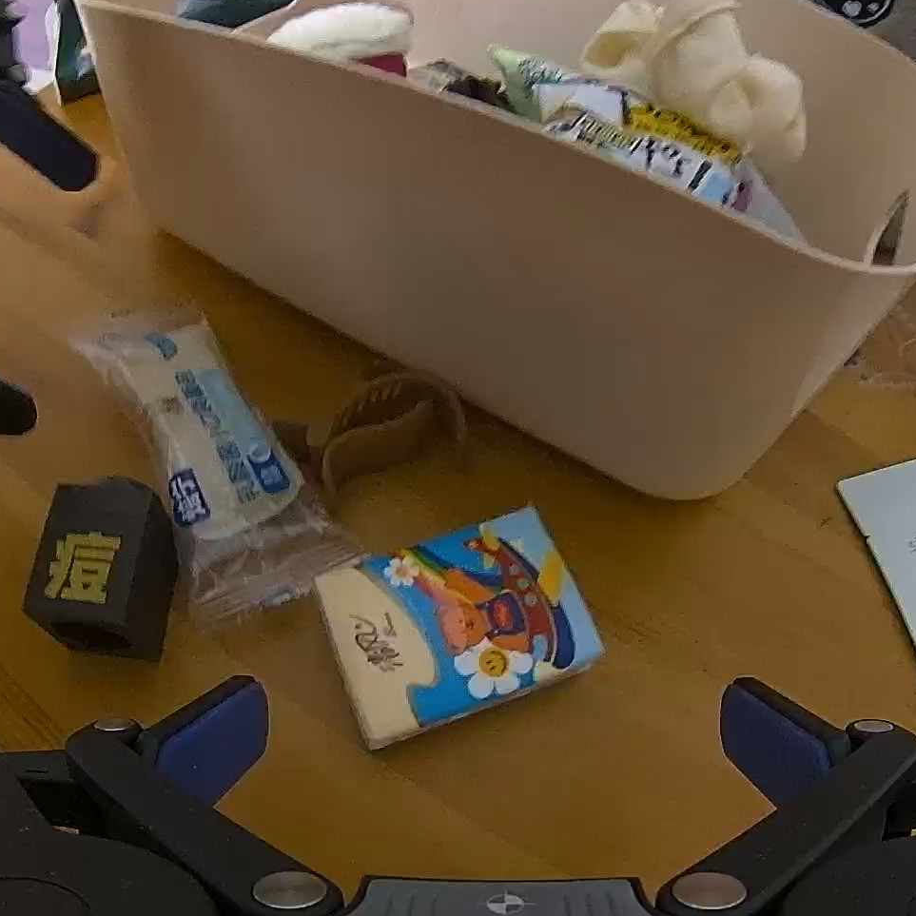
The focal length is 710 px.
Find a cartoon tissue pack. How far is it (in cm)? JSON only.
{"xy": [463, 622], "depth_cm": 18.0}
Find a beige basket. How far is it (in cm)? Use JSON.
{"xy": [526, 297], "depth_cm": 17.3}
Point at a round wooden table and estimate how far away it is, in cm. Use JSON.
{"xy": [701, 614], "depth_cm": 21.7}
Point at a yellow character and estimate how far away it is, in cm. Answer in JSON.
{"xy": [98, 578], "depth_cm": 16.2}
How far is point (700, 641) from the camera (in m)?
0.213
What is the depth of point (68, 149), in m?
0.168
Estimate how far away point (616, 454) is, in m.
0.211
